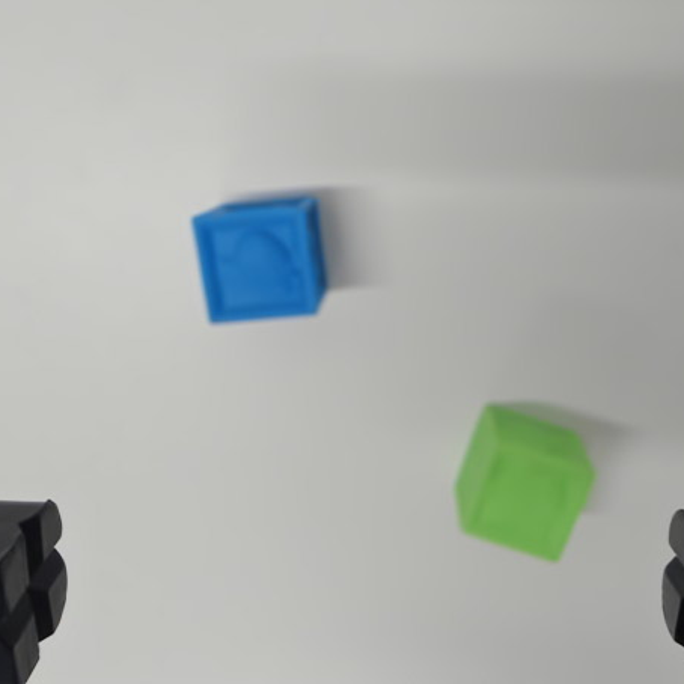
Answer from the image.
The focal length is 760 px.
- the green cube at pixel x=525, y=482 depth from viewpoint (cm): 39
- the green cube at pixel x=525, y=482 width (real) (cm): 7
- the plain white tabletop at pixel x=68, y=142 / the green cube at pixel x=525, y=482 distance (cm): 30
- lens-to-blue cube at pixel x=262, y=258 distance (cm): 37
